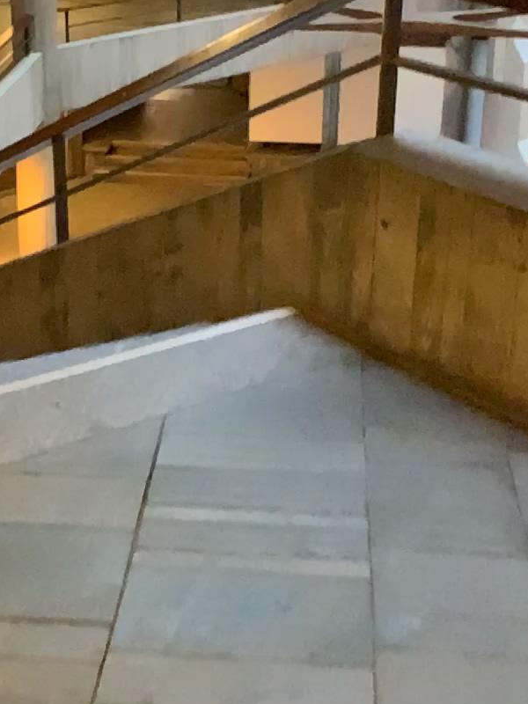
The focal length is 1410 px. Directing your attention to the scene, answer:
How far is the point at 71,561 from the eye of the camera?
105 inches

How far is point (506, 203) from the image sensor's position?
3.22 m

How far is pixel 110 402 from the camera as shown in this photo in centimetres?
327

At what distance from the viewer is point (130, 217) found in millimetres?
4646

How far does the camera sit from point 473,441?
3.16m

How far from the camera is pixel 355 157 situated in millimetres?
3594

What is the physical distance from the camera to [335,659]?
7.95 feet

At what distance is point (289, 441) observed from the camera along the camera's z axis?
10.3 feet

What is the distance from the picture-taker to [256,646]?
245 cm
